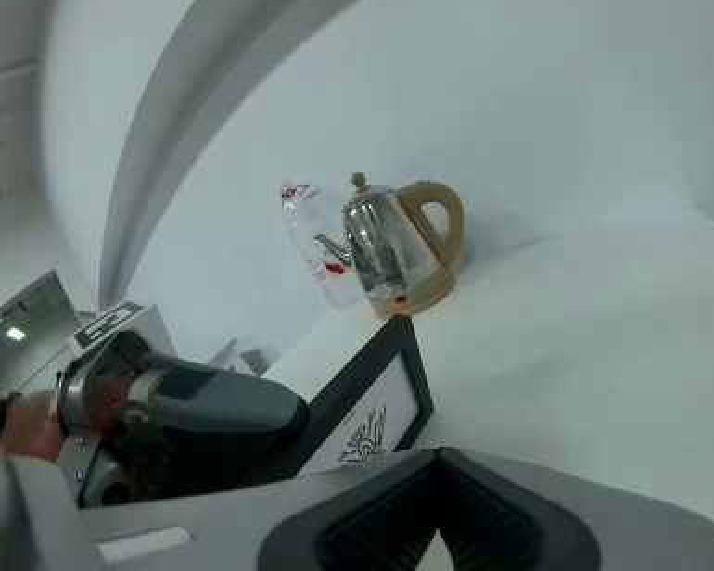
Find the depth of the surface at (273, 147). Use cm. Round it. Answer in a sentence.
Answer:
From the viewpoint of this photo, the surface at (273, 147) is 65 cm away.
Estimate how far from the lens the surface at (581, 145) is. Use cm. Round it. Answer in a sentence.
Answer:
From the lens, the surface at (581, 145) is about 33 cm away.
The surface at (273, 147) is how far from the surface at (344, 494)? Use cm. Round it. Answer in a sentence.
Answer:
A straight line from the surface at (344, 494) to the surface at (273, 147) would be 72 cm long.
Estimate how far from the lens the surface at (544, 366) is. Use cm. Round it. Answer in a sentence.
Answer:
Looking through the camera, the surface at (544, 366) is about 20 cm away.
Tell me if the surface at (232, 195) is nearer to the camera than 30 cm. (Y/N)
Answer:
N
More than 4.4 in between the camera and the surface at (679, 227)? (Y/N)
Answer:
Y
